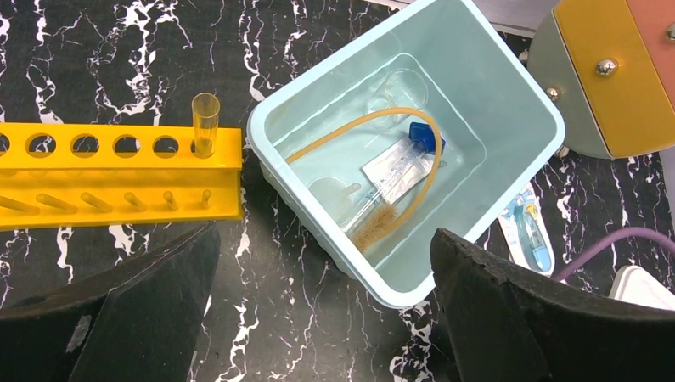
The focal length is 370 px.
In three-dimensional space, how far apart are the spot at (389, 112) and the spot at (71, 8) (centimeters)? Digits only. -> 38.0
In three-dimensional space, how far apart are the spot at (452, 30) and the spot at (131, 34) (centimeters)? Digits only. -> 37.4
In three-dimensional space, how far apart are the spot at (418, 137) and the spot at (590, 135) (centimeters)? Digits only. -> 24.1
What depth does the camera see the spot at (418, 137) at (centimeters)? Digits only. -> 47.4
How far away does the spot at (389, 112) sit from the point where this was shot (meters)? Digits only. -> 0.419
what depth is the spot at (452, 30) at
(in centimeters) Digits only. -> 42.0
